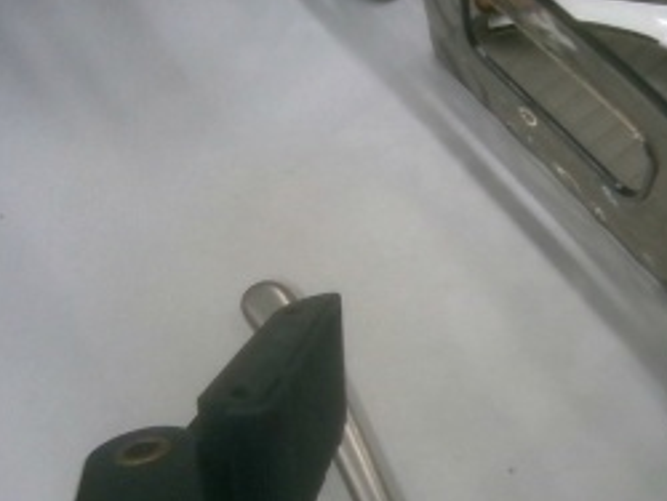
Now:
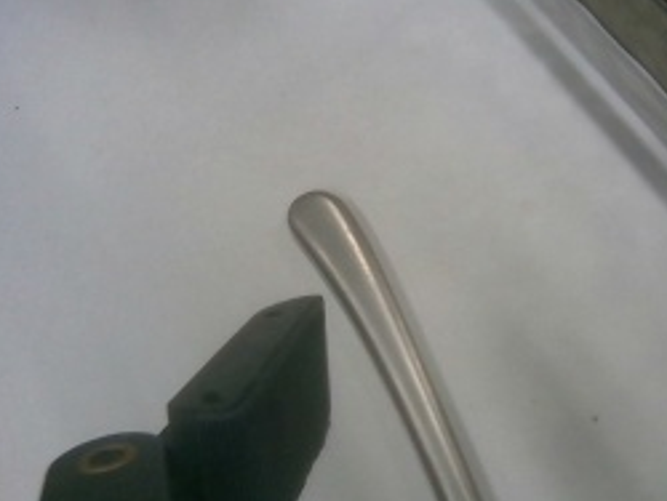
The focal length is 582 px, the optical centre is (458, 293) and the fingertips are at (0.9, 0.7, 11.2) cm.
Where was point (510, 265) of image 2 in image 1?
[435, 337]
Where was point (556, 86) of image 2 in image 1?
[471, 182]
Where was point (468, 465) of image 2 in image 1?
out of view
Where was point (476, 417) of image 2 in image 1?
[407, 473]
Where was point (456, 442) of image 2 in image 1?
[389, 497]
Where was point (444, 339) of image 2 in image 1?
[378, 405]
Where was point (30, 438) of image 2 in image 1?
out of view
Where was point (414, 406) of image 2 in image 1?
[353, 467]
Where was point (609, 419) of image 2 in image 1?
[523, 471]
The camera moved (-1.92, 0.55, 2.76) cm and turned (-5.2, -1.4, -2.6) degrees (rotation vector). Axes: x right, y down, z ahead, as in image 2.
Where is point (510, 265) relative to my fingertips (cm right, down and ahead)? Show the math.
Match in image 1: (435, 337)
Lens distortion: small
Without the rotation = (435, 337) rotated by (5.2, 1.4, 2.6) degrees = (449, 283)
Shift in x = 449 - 510 = -61 px
Pixels from centre = 449 - 458 = -9 px
Depth = (focal length * move right - pixels from centre * move ahead) / shift = (582 * (-1.92) - (-9) * 2.76) / (-61) = (-1117.44 - (-24.84)) / (-61) = -1092.6 / (-61) = 17.9 cm
Right of the camera = (x - centre x) * depth / focal length = (510 - 458) * 17.9 / 582 = 1.6 cm
Down from the camera = (y - centre y) * depth / focal length = (265 - 293) * 17.9 / 582 = -0.9 cm
Offset = (right, down, depth) - fingertips = (1.6, -0.9, 17.9) - (0.9, 0.7, 11.2) = (0.7, -1.6, 6.7) cm
Between the fingers? no
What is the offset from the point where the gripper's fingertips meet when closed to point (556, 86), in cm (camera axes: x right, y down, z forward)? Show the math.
Match in image 1: (471, 182)
Lens distortion: small
Without the rotation = (471, 182) rotated by (5.2, 1.4, 2.6) degrees = (492, 127)
Shift in x = 492 - 556 = -64 px
Pixels from centre = 492 - 458 = 34 px
Depth = (focal length * move right - pixels from centre * move ahead) / shift = (582 * (-1.92) - 34 * 2.76) / (-64) = (-1117.44 - 93.84) / (-64) = -1211.28 / (-64) = 18.9 cm
Right of the camera = (x - centre x) * depth / focal length = (556 - 458) * 18.9 / 582 = 3.2 cm
Down from the camera = (y - centre y) * depth / focal length = (86 - 293) * 18.9 / 582 = -6.7 cm
Offset = (right, down, depth) - fingertips = (3.2, -6.7, 18.9) - (0.9, 0.7, 11.2) = (2.3, -7.4, 7.7) cm
Between the fingers? no
